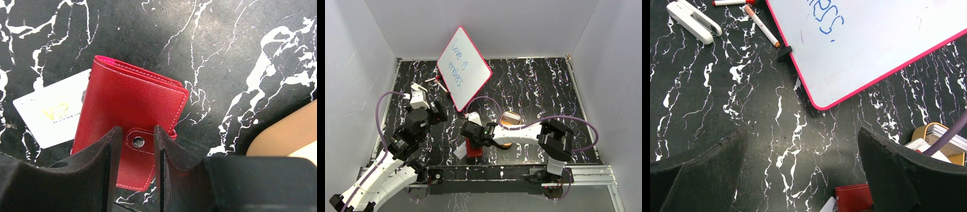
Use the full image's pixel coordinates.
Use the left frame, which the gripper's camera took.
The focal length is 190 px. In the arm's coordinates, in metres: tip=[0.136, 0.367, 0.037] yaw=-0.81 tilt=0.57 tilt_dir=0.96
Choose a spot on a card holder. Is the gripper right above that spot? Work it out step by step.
Card holder: pixel (131, 101)
Going straight down, the gripper lands at: (136, 130)
Error right in the image ~ -0.003 m
Error up in the image ~ 0.025 m
Image right, in the arm's axes = (cos(yaw), sin(yaw)) = (cos(-0.81), sin(-0.81)) = (0.689, -0.724)
Image up, in the arm's axes = (-sin(yaw), cos(yaw)) = (0.724, 0.689)
Move = error right * image right + error up * image up = -0.003 * (0.689, -0.724) + 0.025 * (0.724, 0.689) = (0.016, 0.019) m
New position = tip + move = (0.136, 0.367) + (0.016, 0.019) = (0.152, 0.386) m
Distance to move = sqrt(0.016**2 + 0.019**2) = 0.025 m
Lined up (within 0.02 m)? 0.025 >= 0.02, so no
